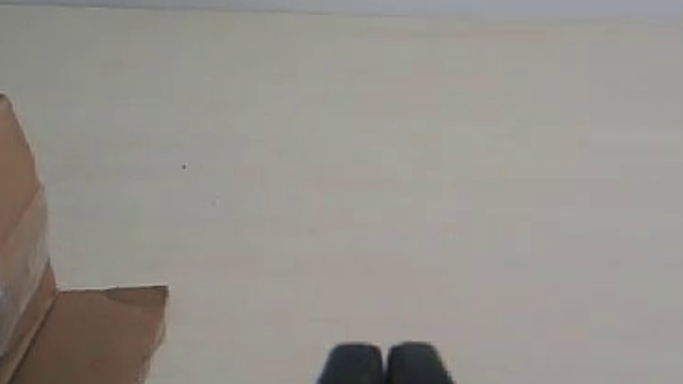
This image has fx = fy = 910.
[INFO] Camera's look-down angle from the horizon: 34 degrees
